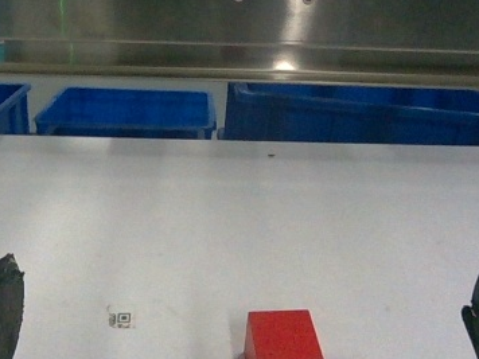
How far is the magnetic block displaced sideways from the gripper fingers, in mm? Right by 33 mm.
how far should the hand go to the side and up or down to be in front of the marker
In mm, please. Left by 62 mm, down by 193 mm.
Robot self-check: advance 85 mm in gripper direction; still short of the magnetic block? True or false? True.
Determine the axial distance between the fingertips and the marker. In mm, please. 170 mm.
